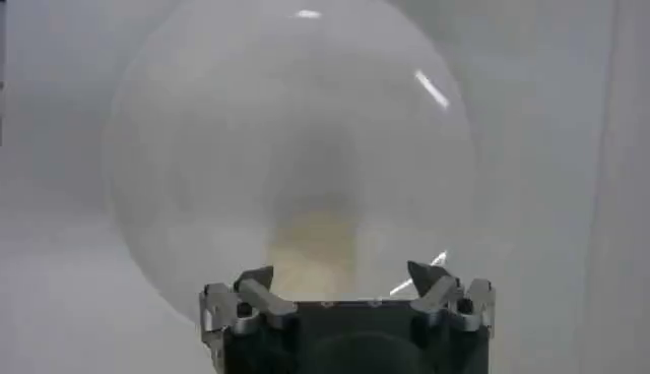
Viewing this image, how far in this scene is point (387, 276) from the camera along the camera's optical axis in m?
0.329

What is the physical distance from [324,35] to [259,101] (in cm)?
8.1

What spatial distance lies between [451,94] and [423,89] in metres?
0.027

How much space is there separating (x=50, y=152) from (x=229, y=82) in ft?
0.477

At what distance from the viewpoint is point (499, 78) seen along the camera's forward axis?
35.4 centimetres

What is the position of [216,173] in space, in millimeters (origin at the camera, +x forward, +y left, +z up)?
(282, 94, 17)

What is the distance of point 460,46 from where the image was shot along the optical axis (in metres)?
0.340

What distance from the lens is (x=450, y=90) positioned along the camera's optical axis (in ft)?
1.017

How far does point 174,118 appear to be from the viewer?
266 mm

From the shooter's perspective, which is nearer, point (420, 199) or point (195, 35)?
point (195, 35)

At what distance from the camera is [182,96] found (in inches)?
10.46

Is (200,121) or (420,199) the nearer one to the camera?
(200,121)

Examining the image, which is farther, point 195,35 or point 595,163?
point 595,163

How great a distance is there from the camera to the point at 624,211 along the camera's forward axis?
379 mm

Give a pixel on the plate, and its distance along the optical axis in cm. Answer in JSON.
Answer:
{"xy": [204, 153], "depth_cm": 27.8}

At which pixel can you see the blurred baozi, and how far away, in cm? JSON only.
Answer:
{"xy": [316, 238], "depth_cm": 31.1}

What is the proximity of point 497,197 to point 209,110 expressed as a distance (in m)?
0.302

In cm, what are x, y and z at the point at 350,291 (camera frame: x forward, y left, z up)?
(32.3, -2.1, -9.3)

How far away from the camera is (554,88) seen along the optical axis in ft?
1.218
